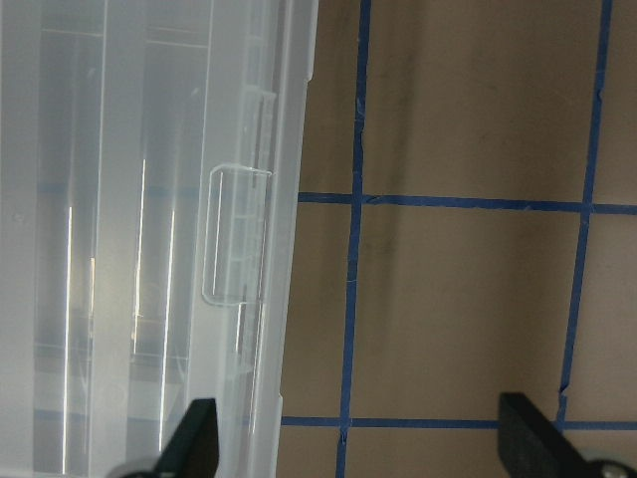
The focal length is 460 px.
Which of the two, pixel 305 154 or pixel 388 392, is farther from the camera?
pixel 388 392

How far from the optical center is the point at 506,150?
463mm

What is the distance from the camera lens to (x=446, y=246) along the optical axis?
1.555 ft

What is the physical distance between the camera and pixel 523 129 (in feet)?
1.510

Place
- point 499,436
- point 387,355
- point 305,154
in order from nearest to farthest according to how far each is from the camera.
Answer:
1. point 499,436
2. point 305,154
3. point 387,355

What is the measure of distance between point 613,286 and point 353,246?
28.0 centimetres

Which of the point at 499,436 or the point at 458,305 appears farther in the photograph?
the point at 458,305

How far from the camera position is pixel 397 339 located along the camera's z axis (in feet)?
1.595

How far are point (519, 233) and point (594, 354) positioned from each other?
16.0 centimetres

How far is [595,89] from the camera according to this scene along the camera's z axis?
45.7cm

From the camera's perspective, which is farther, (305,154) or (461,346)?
(461,346)

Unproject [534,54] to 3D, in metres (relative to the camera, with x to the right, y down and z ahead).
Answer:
(0.209, -0.180, 0.450)

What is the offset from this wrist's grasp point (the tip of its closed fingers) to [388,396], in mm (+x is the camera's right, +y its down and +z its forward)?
(61, 111, 335)

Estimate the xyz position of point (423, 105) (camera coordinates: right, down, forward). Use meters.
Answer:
(0.101, -0.131, 0.453)

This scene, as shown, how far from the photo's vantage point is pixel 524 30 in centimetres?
44.7

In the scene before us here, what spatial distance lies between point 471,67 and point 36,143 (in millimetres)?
404

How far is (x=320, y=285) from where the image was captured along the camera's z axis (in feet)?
1.557

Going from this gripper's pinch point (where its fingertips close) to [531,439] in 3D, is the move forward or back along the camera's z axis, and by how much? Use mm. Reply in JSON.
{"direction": "back", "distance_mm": 39}

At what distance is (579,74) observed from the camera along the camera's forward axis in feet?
1.492

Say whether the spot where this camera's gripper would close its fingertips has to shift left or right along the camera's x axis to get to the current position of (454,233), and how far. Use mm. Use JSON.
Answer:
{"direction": "right", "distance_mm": 125}

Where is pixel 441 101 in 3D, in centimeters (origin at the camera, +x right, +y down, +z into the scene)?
(11.8, -13.5, 45.3)

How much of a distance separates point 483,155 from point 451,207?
60mm

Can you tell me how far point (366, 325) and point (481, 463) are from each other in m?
0.206

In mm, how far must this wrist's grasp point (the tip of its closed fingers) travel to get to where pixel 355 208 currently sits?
318

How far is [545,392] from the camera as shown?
50.2 cm

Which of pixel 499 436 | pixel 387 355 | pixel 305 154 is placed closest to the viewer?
pixel 499 436

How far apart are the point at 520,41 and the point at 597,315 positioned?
294 mm
